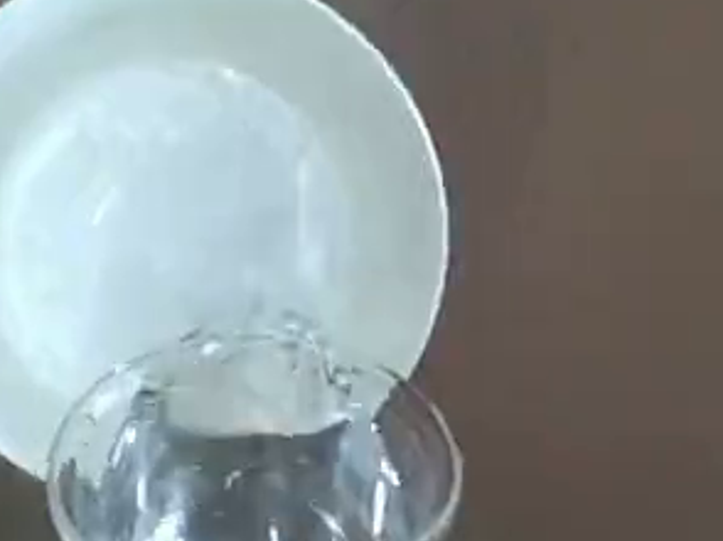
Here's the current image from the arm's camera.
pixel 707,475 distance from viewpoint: 27.5 centimeters
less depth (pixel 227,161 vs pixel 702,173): pixel 227,161
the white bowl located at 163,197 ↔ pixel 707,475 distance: 17.2 centimeters
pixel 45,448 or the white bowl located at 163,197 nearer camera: pixel 45,448
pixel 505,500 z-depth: 26.1 centimeters
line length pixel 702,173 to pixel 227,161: 13.9 centimeters
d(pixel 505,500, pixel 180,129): 13.2 centimeters
